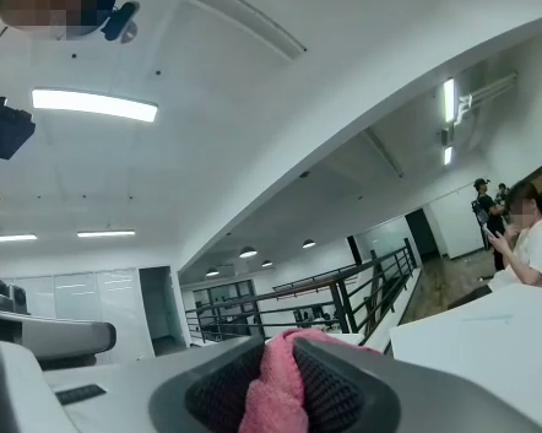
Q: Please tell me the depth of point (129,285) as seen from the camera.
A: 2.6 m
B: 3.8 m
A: B: 3.8 m
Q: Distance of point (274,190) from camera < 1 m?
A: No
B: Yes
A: A: No
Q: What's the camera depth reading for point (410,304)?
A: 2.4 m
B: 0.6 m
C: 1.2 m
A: A: 2.4 m
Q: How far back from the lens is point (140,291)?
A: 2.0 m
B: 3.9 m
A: B: 3.9 m
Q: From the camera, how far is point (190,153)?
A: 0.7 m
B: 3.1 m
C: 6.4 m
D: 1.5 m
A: B: 3.1 m
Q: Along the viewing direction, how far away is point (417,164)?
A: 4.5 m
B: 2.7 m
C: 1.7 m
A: A: 4.5 m
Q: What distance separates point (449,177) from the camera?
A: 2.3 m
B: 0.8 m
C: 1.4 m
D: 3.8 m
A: D: 3.8 m
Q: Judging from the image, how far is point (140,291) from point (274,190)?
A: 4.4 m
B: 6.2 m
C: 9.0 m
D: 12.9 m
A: A: 4.4 m
